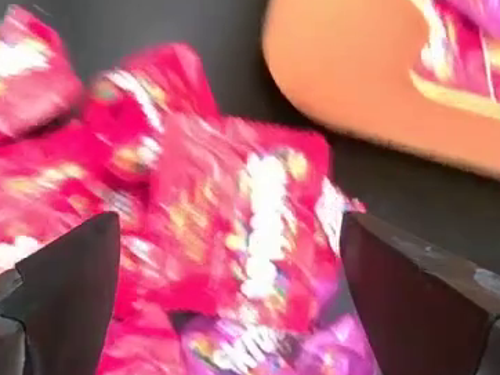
How far ahead along the tool axis is the yellow bin seen at (344, 24) from the TCP? No need to be exact.
2in

Does the end effector need a leftward or rightward shift to align with the yellow bin seen at (344, 24)?
right

up or down, gripper frame, gripper line to the yellow bin seen at (344, 24), how far
No need to be exact.
up 2in

